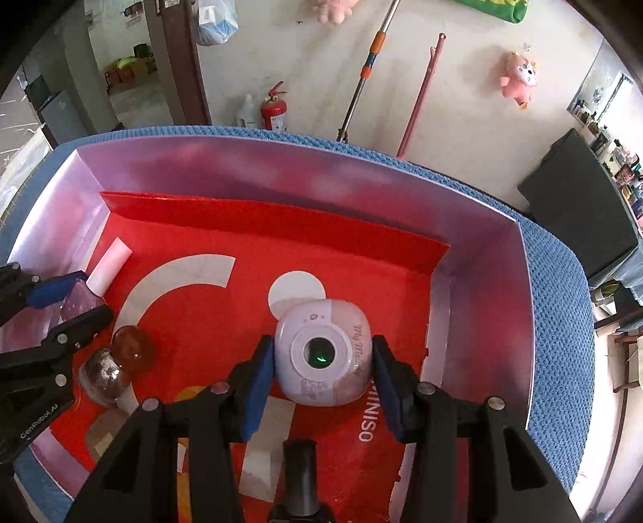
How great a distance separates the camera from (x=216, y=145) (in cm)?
10.0

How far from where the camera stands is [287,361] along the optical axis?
4.12 inches

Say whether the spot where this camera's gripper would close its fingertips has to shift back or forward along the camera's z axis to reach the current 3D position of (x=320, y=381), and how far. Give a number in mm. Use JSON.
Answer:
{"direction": "back", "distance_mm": 31}

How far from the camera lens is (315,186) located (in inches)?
4.47

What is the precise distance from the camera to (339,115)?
99.1 cm

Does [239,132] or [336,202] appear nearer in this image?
[336,202]

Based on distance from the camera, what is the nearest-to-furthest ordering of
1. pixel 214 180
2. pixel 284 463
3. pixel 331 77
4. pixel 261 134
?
pixel 284 463 < pixel 214 180 < pixel 261 134 < pixel 331 77

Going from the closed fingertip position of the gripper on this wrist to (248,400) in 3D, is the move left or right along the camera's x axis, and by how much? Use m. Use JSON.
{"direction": "left", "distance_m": 0.026}

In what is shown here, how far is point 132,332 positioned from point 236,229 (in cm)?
8.9

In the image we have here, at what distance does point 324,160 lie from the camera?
10.0cm

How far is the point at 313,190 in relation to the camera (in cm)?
11.6

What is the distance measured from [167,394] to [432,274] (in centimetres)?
17.5

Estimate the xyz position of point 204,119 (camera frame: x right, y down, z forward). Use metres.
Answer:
(-0.300, -0.407, 0.478)

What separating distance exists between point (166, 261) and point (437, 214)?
163mm

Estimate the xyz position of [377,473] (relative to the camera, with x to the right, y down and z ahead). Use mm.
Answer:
(31, 106, 102)

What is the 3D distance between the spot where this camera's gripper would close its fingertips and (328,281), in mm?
37

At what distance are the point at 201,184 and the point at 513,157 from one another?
1.38 m

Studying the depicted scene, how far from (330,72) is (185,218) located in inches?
42.09

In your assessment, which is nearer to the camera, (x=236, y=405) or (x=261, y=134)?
(x=236, y=405)

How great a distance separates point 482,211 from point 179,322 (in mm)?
174

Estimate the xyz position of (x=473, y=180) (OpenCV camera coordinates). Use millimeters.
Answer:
(834, -545, 1093)

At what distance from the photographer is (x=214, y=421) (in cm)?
5.8

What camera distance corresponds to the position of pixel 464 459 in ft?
0.24

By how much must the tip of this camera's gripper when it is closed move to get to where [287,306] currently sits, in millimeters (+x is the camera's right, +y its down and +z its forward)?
(-20, -21, 6)

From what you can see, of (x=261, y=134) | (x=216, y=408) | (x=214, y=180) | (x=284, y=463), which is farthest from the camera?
(x=261, y=134)

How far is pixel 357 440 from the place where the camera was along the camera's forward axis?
0.11m

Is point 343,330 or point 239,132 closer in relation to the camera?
point 343,330
